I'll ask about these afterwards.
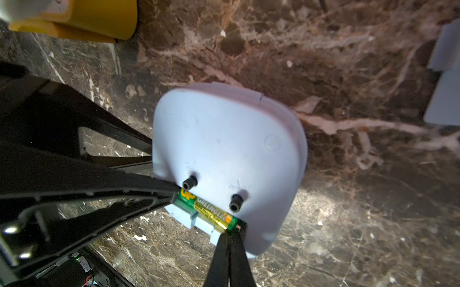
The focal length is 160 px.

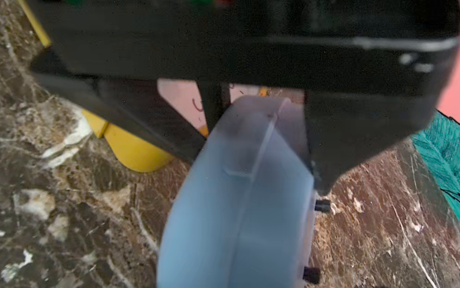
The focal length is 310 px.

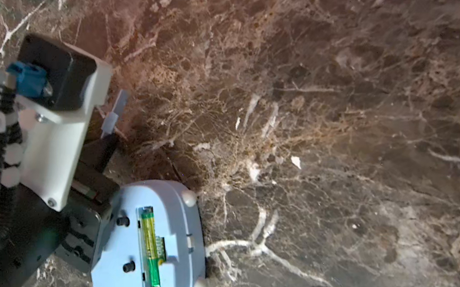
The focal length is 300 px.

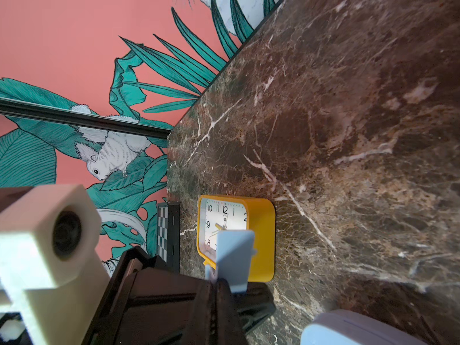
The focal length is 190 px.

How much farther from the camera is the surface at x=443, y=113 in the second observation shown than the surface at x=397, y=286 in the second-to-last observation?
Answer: 20.5 cm
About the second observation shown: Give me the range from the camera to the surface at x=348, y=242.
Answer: roughly 27.5 cm
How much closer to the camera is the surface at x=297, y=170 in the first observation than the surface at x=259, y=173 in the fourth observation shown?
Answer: 20.9 cm
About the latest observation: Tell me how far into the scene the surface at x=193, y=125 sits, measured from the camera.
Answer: roughly 48.9 cm
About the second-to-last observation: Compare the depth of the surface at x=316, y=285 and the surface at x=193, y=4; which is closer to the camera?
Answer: the surface at x=316, y=285
